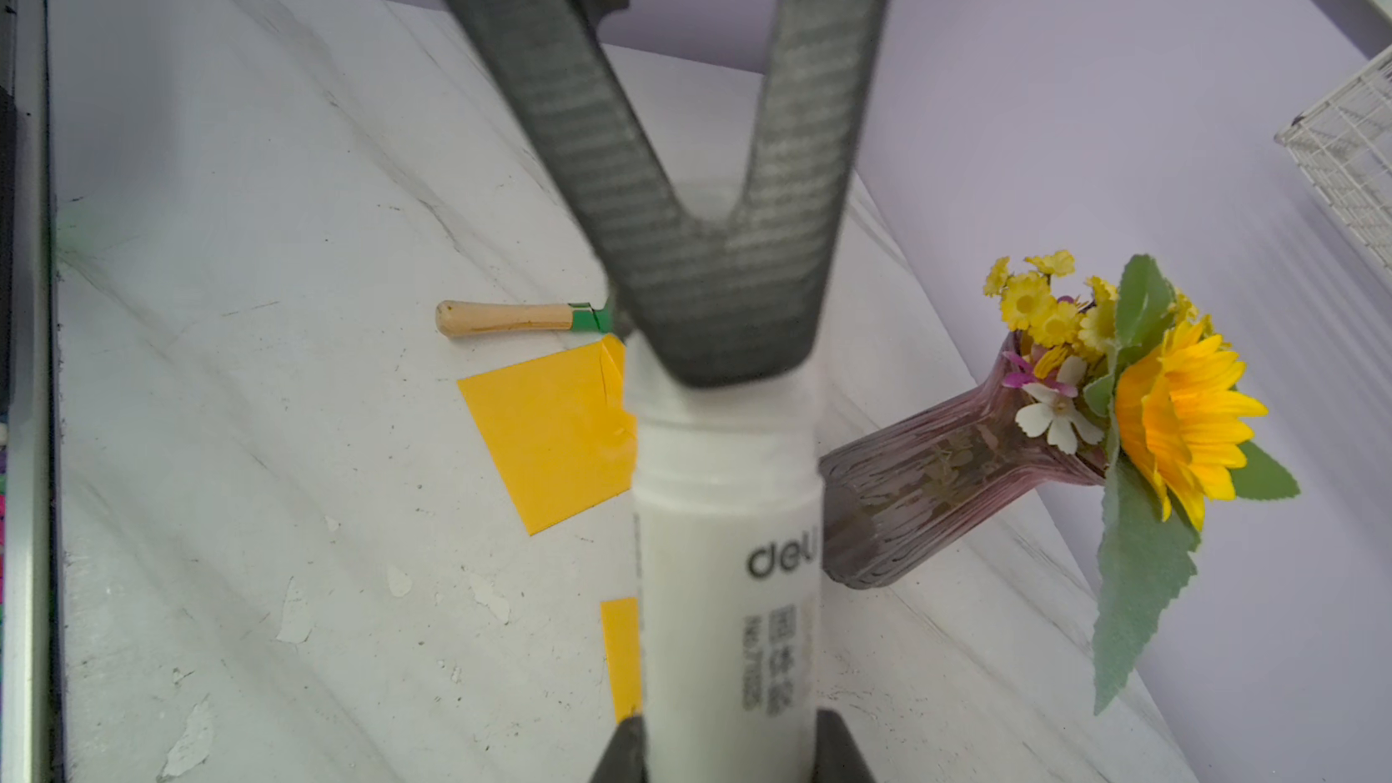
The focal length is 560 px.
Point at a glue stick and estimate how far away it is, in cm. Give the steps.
Pixel: (728, 614)
Opposite edges: (640, 638), (818, 633)
Size in the image = sqrt((818 - 640)^2 + (638 - 633)^2) = 178 px
True size: about 2.4 cm
Distance = focal length * true size / size in the image = 560 * 2.4 / 178 = 7.6 cm
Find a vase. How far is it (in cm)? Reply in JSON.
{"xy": [932, 493], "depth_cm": 34.6}
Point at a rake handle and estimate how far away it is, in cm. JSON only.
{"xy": [507, 319], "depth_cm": 38.9}
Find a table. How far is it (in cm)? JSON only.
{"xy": [282, 458], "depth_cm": 31.1}
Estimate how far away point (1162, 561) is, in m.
0.220
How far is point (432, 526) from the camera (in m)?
0.329
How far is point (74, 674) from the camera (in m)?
0.242
